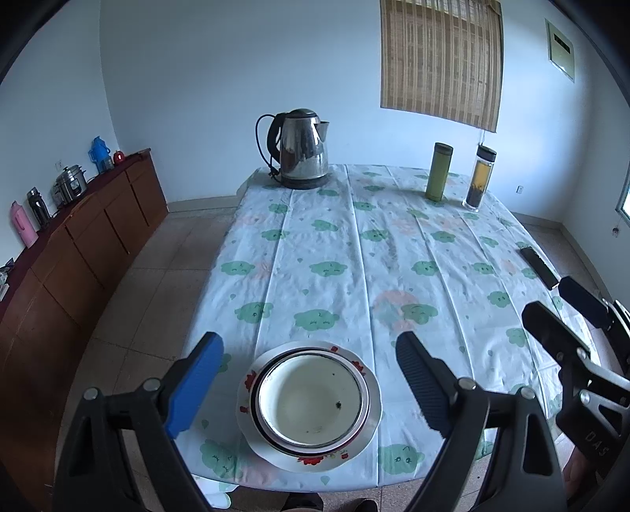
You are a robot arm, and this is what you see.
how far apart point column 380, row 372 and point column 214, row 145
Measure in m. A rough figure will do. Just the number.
2.2
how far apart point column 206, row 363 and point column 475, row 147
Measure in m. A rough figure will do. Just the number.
2.5
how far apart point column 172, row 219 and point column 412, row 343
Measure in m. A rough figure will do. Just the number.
2.7
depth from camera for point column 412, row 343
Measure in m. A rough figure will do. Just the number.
0.1
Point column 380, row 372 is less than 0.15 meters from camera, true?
no
